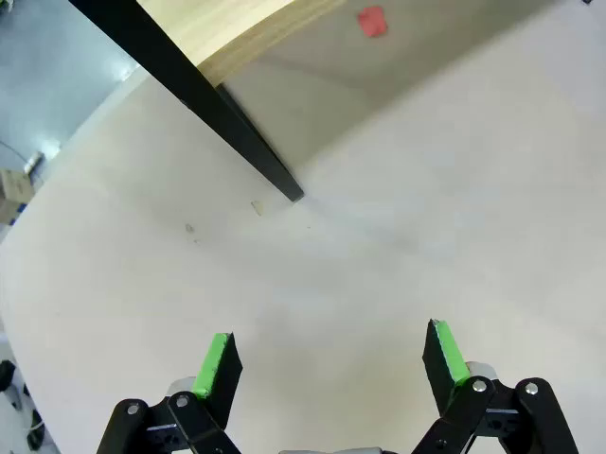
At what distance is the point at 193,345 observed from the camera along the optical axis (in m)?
0.256

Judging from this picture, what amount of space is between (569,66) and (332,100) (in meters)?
0.234

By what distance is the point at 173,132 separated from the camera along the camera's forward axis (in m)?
0.286

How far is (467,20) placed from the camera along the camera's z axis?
24.9cm

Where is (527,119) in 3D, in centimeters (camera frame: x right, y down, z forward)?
(18.3, -9.2, 22.8)

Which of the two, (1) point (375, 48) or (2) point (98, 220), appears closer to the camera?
(1) point (375, 48)

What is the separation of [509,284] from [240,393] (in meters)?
0.220

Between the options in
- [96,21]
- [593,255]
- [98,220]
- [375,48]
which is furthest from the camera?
[98,220]

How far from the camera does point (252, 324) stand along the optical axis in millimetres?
250

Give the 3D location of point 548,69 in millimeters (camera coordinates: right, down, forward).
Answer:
(222, -147, 228)

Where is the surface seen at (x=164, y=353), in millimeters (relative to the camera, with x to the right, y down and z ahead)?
(-117, 102, 260)

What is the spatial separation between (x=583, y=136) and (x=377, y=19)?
0.212m

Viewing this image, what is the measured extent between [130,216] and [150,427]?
238mm

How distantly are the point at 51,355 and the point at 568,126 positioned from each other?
553 mm

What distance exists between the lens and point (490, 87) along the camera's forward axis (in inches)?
9.36

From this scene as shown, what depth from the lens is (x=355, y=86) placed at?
259 mm

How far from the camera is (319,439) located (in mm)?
228

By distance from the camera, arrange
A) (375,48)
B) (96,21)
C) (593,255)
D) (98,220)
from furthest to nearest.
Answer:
1. (98,220)
2. (375,48)
3. (593,255)
4. (96,21)

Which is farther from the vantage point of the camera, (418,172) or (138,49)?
(418,172)

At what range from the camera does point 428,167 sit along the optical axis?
24.0cm

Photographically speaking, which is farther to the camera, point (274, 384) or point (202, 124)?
point (202, 124)

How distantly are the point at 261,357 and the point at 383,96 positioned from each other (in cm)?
22.2

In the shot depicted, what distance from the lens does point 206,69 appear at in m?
0.101
